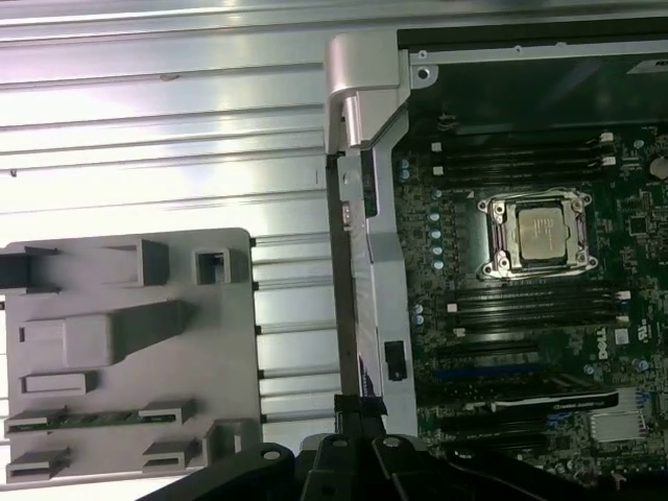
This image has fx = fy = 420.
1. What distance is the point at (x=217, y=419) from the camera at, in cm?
36.2
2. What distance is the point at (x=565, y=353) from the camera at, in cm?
35.8
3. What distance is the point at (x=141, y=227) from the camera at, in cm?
37.3
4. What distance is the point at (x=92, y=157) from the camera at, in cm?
37.5
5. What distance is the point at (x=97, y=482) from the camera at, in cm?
36.3
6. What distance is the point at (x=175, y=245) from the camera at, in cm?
36.7
